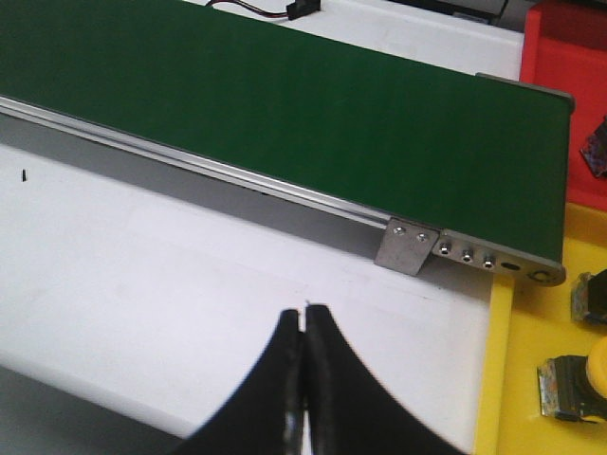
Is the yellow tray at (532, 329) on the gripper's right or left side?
right
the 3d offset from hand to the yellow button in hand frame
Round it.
right: 0.16m, down: 0.09m and forward: 0.12m
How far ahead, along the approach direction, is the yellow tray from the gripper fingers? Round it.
0.20m
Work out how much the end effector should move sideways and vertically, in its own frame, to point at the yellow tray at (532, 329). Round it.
right: 0.16m and down: 0.13m
